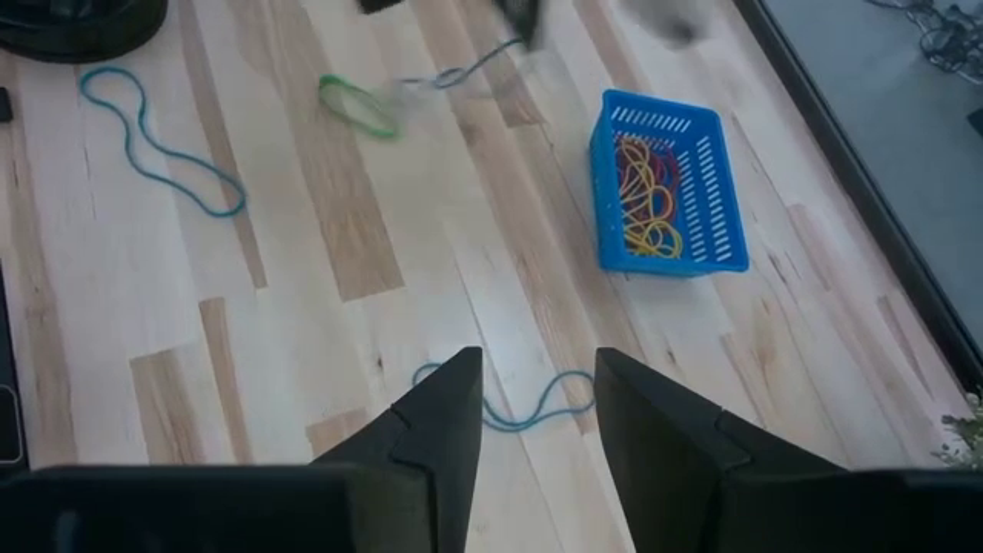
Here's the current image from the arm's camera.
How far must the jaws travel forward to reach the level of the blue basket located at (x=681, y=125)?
roughly 37 cm
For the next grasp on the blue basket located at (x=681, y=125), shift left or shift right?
right
